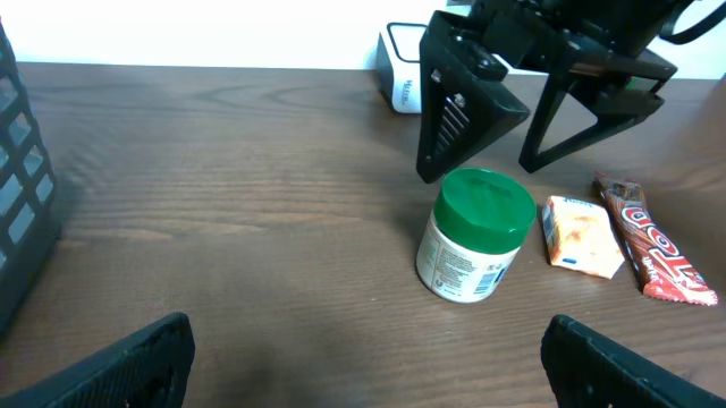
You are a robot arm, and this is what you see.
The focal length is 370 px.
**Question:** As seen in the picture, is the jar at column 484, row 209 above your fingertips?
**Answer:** Yes.

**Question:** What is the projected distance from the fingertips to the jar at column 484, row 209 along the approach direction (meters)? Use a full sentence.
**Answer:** The forward distance from the fingertips along the gripper's pointing direction to the jar at column 484, row 209 is 0.14 m.

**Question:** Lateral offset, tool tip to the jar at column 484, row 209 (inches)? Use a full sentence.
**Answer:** Relative to the jaws, the side-to-side position of the jar at column 484, row 209 is 3 in to the right.

